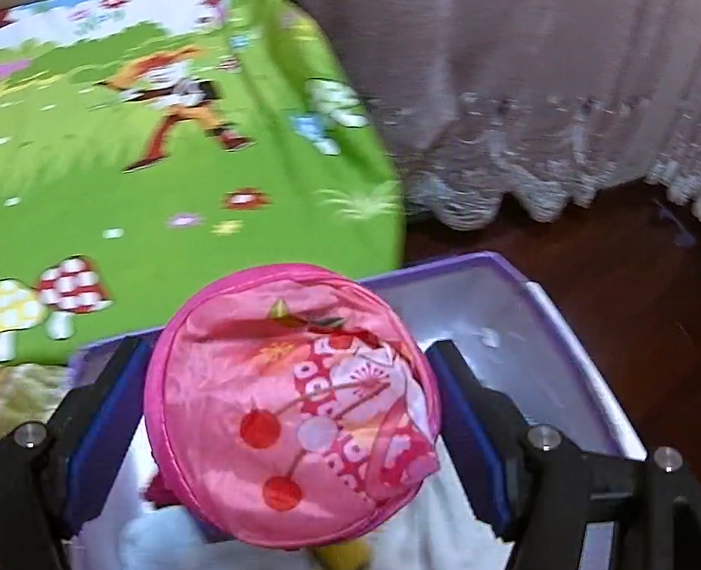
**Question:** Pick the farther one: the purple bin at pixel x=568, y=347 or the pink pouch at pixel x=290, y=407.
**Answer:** The purple bin.

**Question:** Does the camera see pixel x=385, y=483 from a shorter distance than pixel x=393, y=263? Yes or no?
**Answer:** Yes.

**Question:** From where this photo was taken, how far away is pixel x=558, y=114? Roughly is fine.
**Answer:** 882 mm.

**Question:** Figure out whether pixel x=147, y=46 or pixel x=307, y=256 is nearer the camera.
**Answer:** Pixel x=307, y=256.

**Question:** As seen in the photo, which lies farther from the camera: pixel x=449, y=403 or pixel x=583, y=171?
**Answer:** Pixel x=583, y=171.

